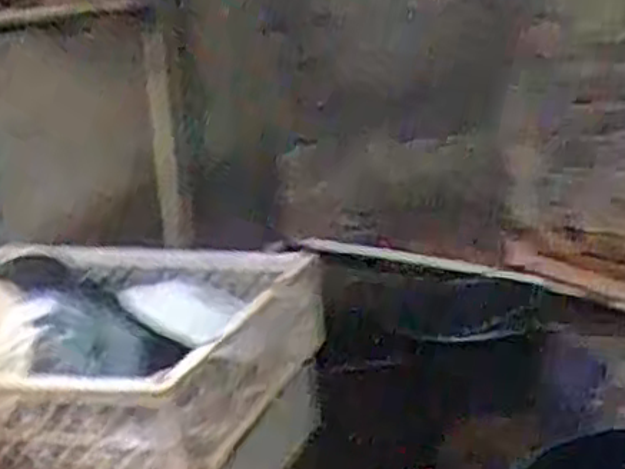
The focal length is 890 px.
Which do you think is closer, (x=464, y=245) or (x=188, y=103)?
(x=188, y=103)

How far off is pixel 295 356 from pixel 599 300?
4.001ft

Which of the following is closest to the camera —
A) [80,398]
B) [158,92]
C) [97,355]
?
[80,398]

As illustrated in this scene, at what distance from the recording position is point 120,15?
57.54 inches

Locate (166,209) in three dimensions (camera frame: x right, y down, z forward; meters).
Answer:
(-0.331, -0.056, 2.038)

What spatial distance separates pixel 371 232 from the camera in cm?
227.4

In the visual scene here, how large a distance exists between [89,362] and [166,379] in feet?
0.601

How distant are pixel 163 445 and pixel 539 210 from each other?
133.0 cm

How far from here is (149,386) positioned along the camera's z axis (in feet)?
2.812

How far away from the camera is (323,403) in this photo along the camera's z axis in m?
1.158

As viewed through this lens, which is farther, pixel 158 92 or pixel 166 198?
pixel 166 198

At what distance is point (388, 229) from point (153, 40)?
3.001 feet

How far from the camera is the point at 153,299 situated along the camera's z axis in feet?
3.723

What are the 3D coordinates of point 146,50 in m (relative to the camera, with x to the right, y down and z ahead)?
(-0.286, -0.317, 1.554)

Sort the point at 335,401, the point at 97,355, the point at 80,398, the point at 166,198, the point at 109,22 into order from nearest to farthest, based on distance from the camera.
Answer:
the point at 80,398
the point at 97,355
the point at 335,401
the point at 109,22
the point at 166,198

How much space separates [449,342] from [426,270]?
27.17 inches

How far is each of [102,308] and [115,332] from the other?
2.18 inches

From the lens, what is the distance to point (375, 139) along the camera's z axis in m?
1.788

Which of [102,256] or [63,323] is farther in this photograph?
[102,256]

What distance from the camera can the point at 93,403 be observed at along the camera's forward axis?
882 millimetres

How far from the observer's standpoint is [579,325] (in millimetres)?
2169

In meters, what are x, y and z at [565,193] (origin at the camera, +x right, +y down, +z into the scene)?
(0.560, -0.090, 1.967)

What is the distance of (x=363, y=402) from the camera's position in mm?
1182
